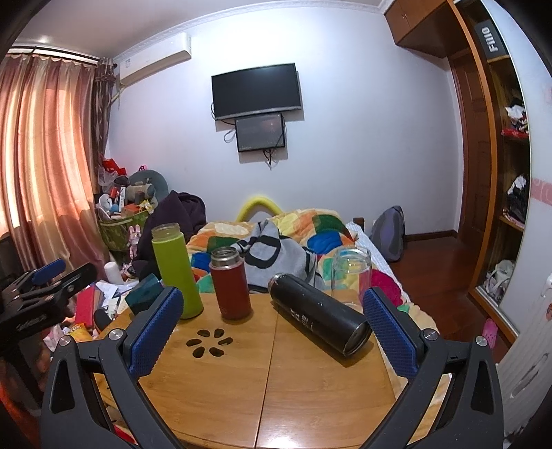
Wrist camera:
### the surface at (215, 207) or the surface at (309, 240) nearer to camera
surface at (309, 240)

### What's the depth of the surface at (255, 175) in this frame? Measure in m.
1.80

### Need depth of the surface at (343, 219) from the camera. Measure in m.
1.86

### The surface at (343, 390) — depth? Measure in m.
0.20

